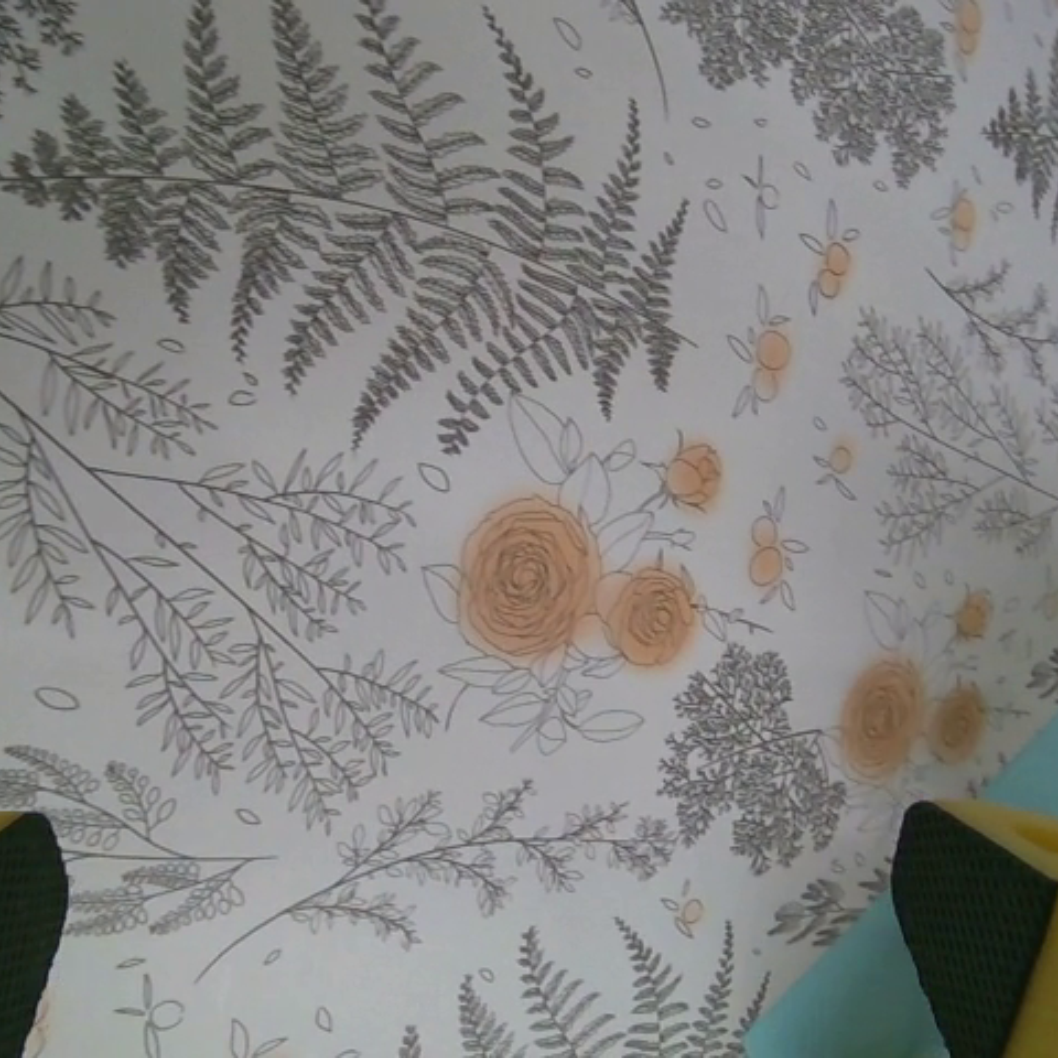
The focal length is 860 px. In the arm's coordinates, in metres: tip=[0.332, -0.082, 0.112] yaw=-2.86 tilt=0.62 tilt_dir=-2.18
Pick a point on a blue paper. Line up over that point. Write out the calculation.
Blue paper: pixel (860, 1003)
Spot straight below the gripper: (247, 665)
Offset right in the picture ≈ 0.203 m
Offset up in the picture ≈ -0.144 m
Picture right, in the arm's axes = (cos(yaw), sin(yaw)) = (cos(-2.86), sin(-2.86)) = (-0.961, -0.278)
Picture up, in the arm's axes = (-sin(yaw), cos(yaw)) = (0.278, -0.961)
Move = offset right * picture right + offset up * picture up = 0.203 * (-0.961, -0.278) + (-0.144) * (0.278, -0.961) = (-0.235, 0.082) m
Goal = tip + move = (0.332, -0.082) + (-0.235, 0.082) = (0.097, 0.000) m
Length of the move = sqrt((-0.235)^2 + 0.082^2) = 0.249 m
Lined up before moving (within 0.02 m)? 0.249 >= 0.02, so no
